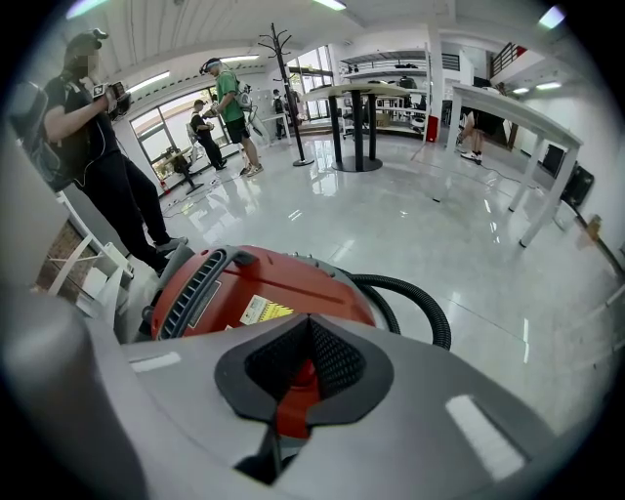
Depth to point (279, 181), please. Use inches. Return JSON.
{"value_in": 57.7}
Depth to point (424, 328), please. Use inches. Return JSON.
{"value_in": 15.6}
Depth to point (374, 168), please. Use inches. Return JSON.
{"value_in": 50.0}
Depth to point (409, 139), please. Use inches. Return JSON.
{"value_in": 86.1}
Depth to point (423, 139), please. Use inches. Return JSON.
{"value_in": 79.3}
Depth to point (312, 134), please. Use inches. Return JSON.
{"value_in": 142.8}
